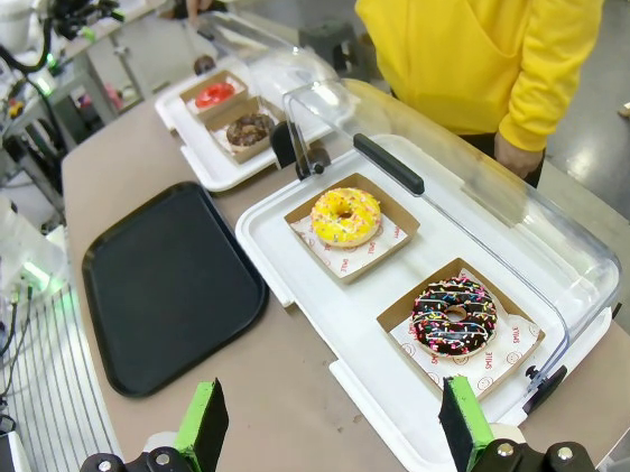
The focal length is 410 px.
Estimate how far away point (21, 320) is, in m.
0.715
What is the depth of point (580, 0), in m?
0.368
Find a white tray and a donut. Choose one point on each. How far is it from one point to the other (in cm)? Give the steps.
White tray: pixel (397, 399), depth ~ 41.7 cm
Donut: pixel (460, 296), depth ~ 43.2 cm
Difference in the image plane ~ 13.0 cm
Depth difference = 43.2 - 41.7 = 1.5 cm
Total distance = sqrt(difference in the image plane**2 + depth difference**2) = sqrt(13.0**2 + 1.5**2) = 13.1 cm
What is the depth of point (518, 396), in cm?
37.3
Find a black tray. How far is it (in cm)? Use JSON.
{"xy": [173, 287], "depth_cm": 55.3}
